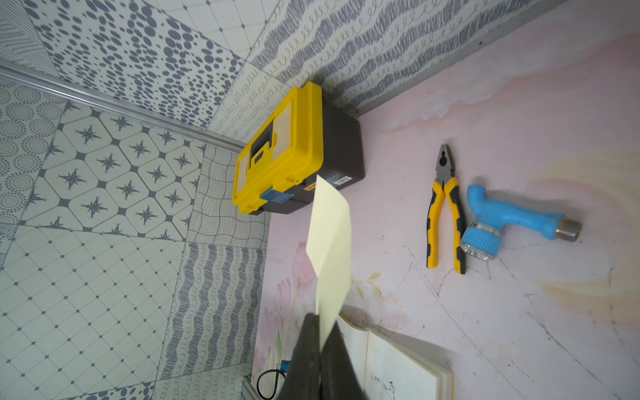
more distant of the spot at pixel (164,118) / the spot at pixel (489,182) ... The spot at pixel (164,118)
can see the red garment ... NO
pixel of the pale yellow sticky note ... (330,249)
